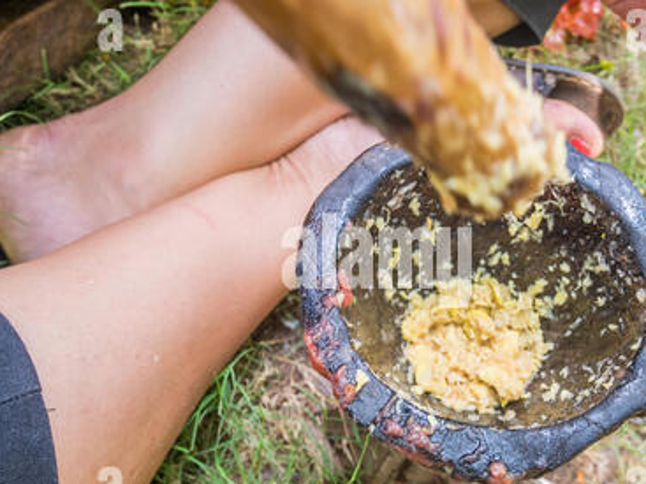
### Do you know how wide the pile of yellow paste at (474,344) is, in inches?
About 3.5 in

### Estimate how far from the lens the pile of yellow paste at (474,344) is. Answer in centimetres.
About 65.1 cm

